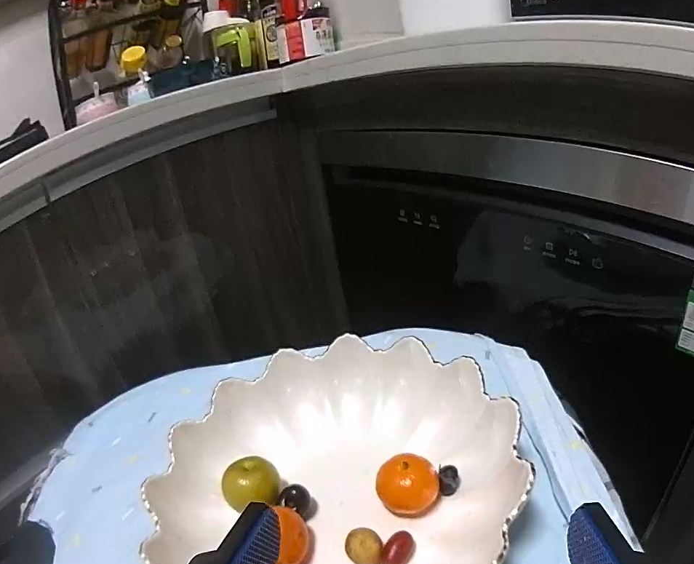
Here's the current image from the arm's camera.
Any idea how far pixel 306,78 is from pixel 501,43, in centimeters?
Roughly 31.6 centimeters in a straight line.

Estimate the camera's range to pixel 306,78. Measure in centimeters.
Looks like 59.1 centimeters.

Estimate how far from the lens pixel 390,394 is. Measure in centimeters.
I'd estimate 37.8 centimeters.

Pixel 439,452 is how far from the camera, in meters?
Maybe 0.330 meters.

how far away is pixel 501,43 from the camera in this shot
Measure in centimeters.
That's 34.7 centimeters.

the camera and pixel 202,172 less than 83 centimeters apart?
yes

